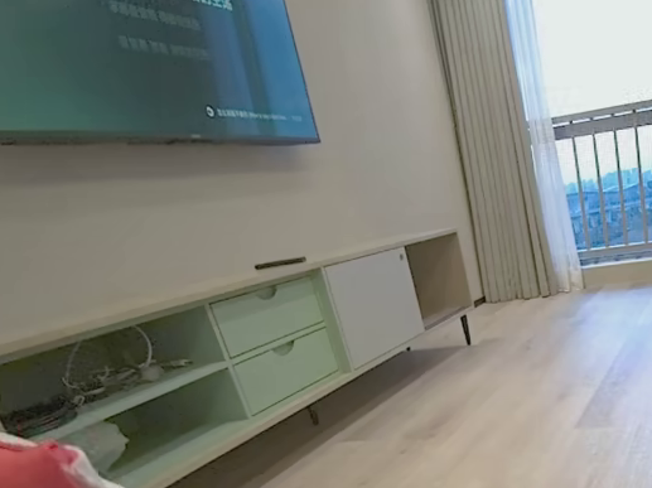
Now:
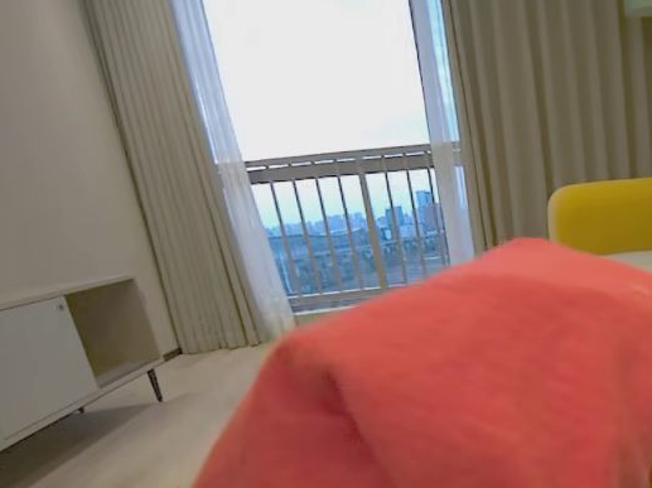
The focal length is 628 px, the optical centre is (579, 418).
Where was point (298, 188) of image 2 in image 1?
[597, 141]
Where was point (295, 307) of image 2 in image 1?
[583, 260]
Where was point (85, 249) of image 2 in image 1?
[418, 205]
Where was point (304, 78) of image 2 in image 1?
[607, 30]
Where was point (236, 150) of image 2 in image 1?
[544, 107]
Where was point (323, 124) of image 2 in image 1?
[621, 75]
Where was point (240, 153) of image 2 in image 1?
[547, 110]
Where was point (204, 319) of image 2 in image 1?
[506, 271]
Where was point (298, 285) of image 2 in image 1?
[586, 238]
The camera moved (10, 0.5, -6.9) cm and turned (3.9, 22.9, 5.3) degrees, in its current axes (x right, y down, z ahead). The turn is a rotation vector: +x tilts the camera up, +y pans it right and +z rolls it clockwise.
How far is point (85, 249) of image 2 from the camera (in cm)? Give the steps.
In image 1: (418, 205)
Lens distortion: too large to triangulate
Depth by eye ≈ 264.2 cm
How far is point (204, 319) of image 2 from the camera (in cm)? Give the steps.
In image 1: (506, 271)
Lens distortion: small
With the camera's turn undone = (506, 271) rotated by (-3.9, -22.9, -5.3) degrees = (213, 319)
Parallax in x = 213 − 204 = 9 px, too small to triangulate
Depth by eye ≈ 342.6 cm
